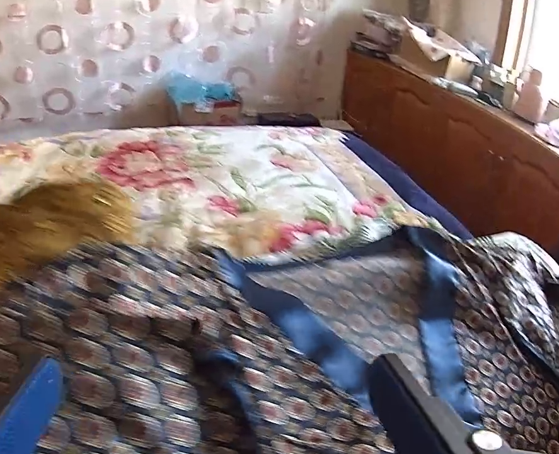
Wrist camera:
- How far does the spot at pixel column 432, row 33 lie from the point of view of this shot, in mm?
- 1708 mm
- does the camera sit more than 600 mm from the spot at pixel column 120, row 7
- Yep
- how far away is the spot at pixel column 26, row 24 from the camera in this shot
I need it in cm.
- 122.8 cm
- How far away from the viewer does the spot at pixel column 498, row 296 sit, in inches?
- 12.6 in
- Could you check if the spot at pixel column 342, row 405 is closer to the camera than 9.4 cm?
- Nope
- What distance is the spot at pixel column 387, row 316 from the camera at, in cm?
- 29.3 cm
